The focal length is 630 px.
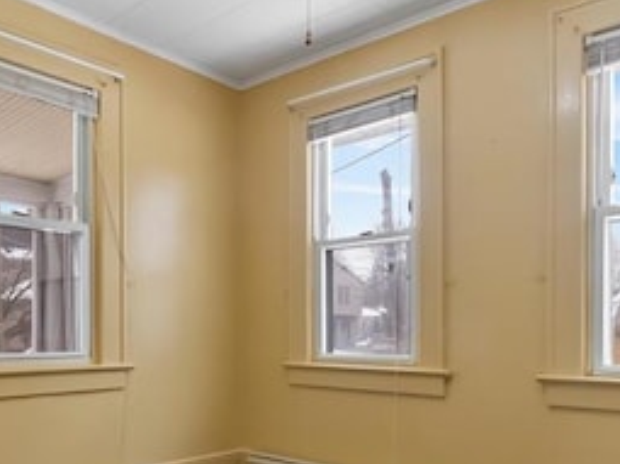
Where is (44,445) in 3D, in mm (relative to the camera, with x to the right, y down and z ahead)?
(-1334, 1088, 3064)

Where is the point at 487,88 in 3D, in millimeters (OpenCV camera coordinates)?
(849, -652, 3139)

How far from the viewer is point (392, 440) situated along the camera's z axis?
3.24m

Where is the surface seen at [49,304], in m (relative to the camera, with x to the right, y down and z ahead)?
(-1.36, 0.40, 3.32)

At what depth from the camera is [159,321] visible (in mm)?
3695

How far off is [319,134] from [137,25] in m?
1.14

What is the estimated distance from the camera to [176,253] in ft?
12.7

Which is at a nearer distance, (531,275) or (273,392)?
(531,275)

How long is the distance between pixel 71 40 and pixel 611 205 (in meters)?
2.77

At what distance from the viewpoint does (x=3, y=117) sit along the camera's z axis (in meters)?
3.25

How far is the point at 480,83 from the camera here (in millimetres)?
3169

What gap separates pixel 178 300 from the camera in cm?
383

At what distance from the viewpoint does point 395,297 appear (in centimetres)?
346

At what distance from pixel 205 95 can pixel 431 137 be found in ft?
5.21

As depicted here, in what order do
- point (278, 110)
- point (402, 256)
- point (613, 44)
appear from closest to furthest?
point (613, 44), point (402, 256), point (278, 110)

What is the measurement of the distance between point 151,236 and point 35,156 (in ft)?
2.39

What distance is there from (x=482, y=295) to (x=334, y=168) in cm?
132

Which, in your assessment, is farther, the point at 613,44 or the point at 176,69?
the point at 176,69

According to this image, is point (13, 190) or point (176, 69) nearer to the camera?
point (13, 190)

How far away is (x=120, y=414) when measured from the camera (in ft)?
11.2

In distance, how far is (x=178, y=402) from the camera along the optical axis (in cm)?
372

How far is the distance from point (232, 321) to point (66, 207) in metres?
1.27

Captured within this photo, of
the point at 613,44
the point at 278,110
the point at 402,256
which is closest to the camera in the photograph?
the point at 613,44
